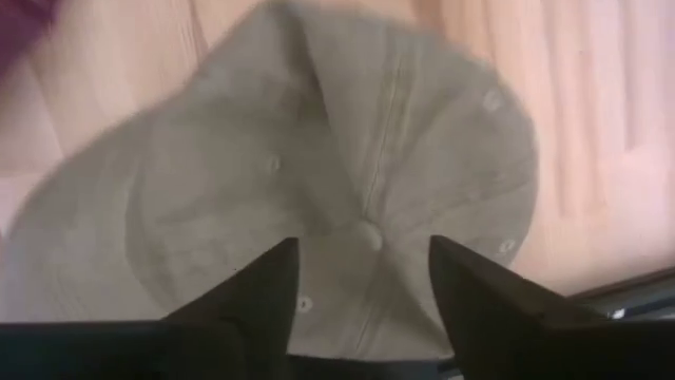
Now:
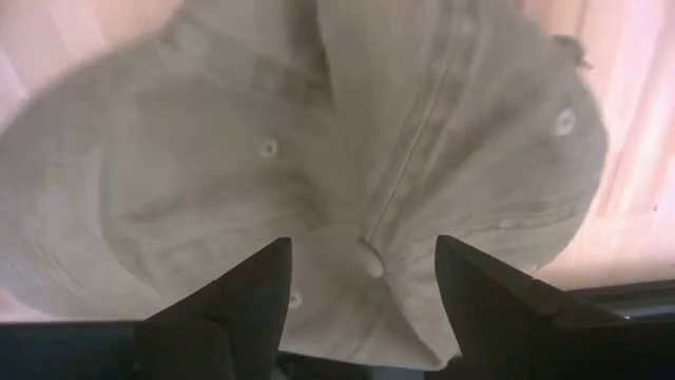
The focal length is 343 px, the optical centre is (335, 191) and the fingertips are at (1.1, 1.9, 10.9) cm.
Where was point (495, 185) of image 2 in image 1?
[454, 157]
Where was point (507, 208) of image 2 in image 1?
[471, 179]
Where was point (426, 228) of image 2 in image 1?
[411, 201]
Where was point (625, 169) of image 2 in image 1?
[567, 172]
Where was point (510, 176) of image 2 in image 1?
[468, 149]
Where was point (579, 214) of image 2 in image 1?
[530, 182]
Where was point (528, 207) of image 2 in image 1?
[487, 176]
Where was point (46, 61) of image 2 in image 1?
[85, 126]
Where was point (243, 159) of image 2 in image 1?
[250, 174]
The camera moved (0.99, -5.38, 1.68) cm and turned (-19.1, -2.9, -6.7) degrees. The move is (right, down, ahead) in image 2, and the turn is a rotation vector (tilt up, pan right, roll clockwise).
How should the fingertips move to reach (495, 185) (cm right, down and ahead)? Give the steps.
Same point in image 1: (454, 157)
Lens distortion: small
Corrected for the turn = (454, 157) rotated by (19.1, 2.9, 6.7) degrees = (496, 49)
Parallax in y = 49 − 185 = -136 px
Pixels from centre = 49 − 191 = -142 px
Depth = (focal length × move down − pixels from centre × move ahead) ÷ parallax = (343 × (-5.38) − (-142) × 1.68) ÷ (-136) = (-1845.34 − (-238.56)) ÷ (-136) = -1606.78 ÷ (-136) = 11.8 cm
Right of the camera = (x − centre x) × depth ÷ focal length = (495 − 335) × 11.8 ÷ 343 = 5.5 cm
Down from the camera = (y − centre y) × depth ÷ focal length = (185 − 191) × 11.8 ÷ 343 = -0.2 cm
Offset = (right, down, depth) − fingertips = (5.5, -0.2, 11.8) − (1.1, 1.9, 10.9) = (4.4, -2.1, 0.9) cm
Between the fingers? no
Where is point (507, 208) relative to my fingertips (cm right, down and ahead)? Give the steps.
Same point in image 1: (471, 179)
Lens distortion: small
Corrected for the turn = (471, 179) rotated by (19.1, 2.9, 6.7) degrees = (509, 76)
Parallax in y = 76 − 208 = -132 px
Pixels from centre = 76 − 191 = -115 px
Depth = (focal length × move down − pixels from centre × move ahead) ÷ parallax = (343 × (-5.38) − (-115) × 1.68) ÷ (-132) = (-1845.34 − (-193.2)) ÷ (-132) = -1652.14 ÷ (-132) = 12.5 cm
Right of the camera = (x − centre x) × depth ÷ focal length = (507 − 335) × 12.5 ÷ 343 = 6.3 cm
Down from the camera = (y − centre y) × depth ÷ focal length = (208 − 191) × 12.5 ÷ 343 = 0.6 cm
Offset = (right, down, depth) − fingertips = (6.3, 0.6, 12.5) − (1.1, 1.9, 10.9) = (5.2, -1.3, 1.6) cm
Between the fingers? no
